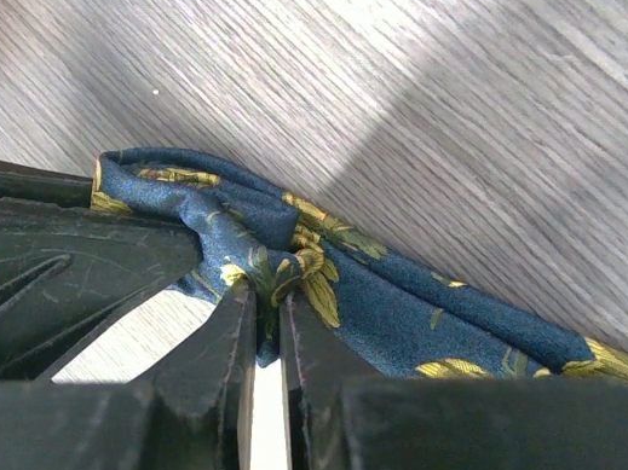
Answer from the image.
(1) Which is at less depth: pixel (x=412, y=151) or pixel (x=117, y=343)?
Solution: pixel (x=412, y=151)
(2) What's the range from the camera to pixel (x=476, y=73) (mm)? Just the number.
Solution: 113
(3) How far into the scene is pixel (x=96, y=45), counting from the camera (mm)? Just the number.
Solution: 158
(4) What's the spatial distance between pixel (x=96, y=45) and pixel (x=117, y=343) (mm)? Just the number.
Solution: 122
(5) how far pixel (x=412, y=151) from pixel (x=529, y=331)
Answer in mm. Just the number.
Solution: 50
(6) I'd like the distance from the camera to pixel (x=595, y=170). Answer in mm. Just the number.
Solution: 110
